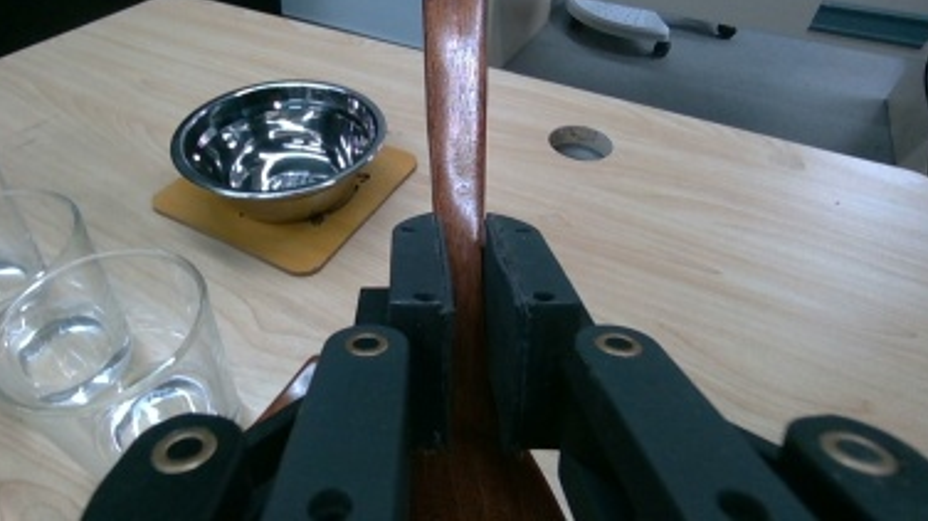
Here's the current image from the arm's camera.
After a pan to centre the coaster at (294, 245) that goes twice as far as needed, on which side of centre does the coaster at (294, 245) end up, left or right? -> right
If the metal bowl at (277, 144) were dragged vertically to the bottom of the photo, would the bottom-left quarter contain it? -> yes
